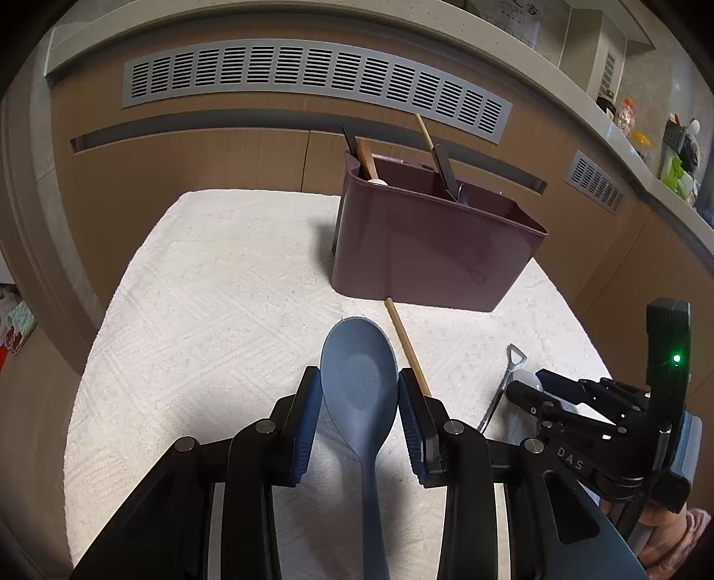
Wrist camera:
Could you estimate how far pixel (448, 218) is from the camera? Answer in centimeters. 18.6 cm or so.
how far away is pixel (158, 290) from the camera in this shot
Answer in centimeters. Estimated at 19.0 cm.
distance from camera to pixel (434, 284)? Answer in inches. Looks like 9.2 in.
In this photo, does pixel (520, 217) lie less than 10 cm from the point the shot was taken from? No.
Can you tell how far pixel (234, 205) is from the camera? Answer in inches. 12.3 in or so.
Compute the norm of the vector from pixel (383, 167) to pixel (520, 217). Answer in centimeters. 14.9 cm
